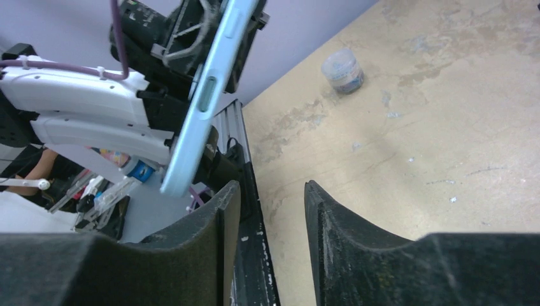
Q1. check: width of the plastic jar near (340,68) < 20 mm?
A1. no

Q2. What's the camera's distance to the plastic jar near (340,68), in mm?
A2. 451 mm

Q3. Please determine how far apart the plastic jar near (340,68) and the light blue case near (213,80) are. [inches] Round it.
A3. 14 in

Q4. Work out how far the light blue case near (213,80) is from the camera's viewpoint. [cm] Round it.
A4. 14 cm

